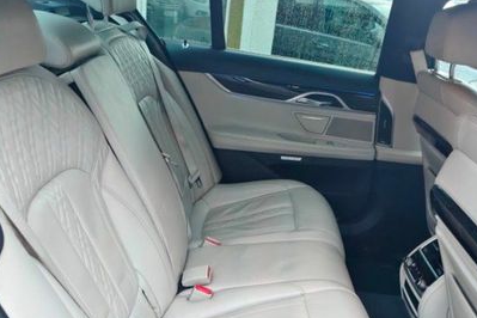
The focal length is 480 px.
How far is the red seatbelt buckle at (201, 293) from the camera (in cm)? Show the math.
Edge pixels: (189, 294), (213, 292)
True size ~ 6.5 cm
Apparent size = sqrt((213 - 189)**2 + (294 - 292)**2) = 24 px
Distance from the camera = focal length * true size / apparent size = 480 * 6.5 / 24 = 130.0 cm
